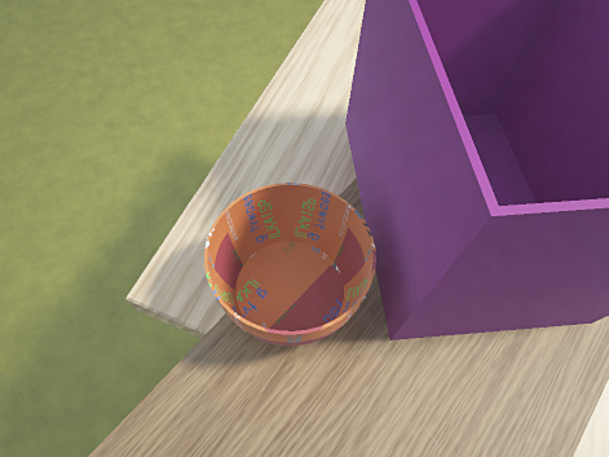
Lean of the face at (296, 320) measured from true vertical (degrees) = 90
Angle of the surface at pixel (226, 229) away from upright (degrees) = 4
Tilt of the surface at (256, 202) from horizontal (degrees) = 87
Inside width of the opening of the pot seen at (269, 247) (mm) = 108
